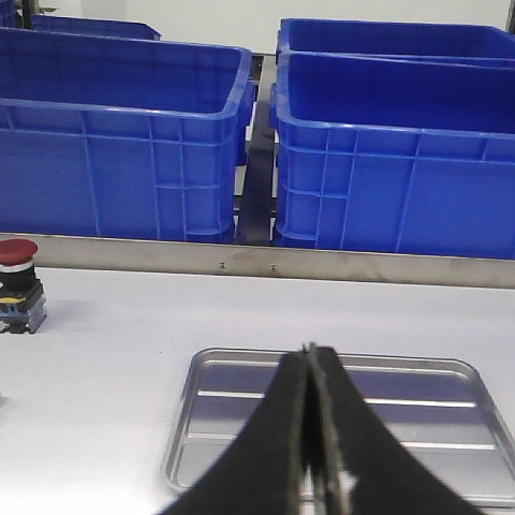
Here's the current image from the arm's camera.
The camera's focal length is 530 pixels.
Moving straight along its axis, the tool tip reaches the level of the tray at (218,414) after 0.22 meters.
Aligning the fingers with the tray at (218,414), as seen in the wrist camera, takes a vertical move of 0.18 meters down.
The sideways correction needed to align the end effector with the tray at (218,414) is 0.06 meters left.
